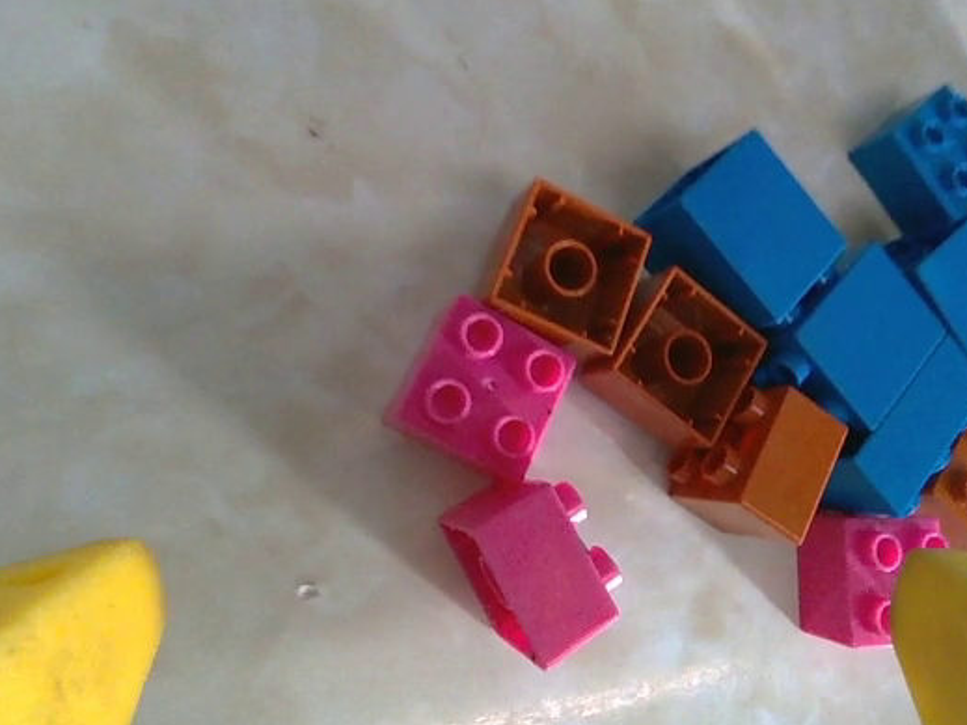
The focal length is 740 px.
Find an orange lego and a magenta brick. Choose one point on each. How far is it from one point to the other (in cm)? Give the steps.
Orange lego: at (759, 485), depth ≈ 16.5 cm
Magenta brick: at (485, 383), depth ≈ 16.1 cm
Gap in the image plane ≈ 6.6 cm
Depth gap = 16.5 − 16.1 = 0.4 cm
Straight-line distance = √(gap in the image plane² + depth gap²) = √(6.6² + 0.4²) = 6.6 cm
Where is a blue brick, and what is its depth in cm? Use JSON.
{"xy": [932, 168], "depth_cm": 21.7}
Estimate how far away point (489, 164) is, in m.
0.191
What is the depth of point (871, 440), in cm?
17.7
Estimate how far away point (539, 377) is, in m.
0.163
